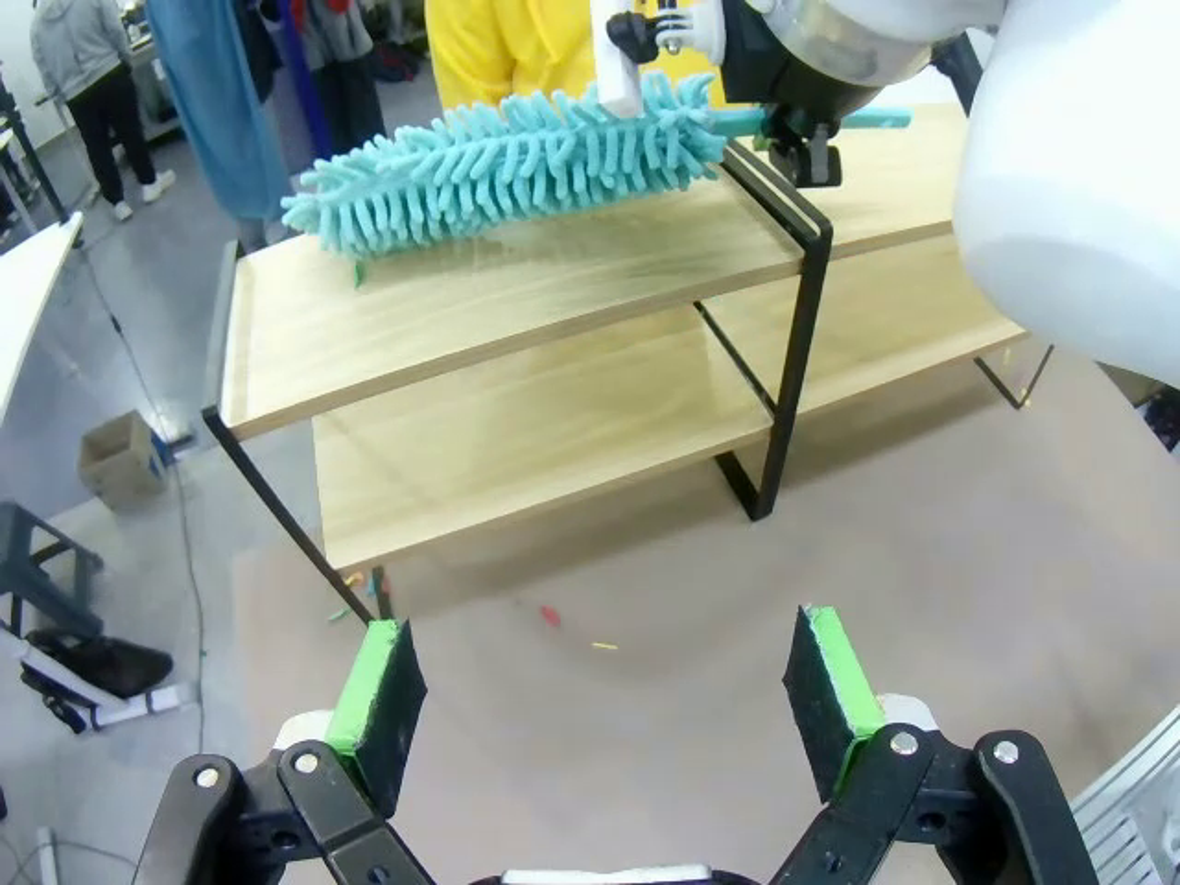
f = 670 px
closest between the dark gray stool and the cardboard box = The dark gray stool
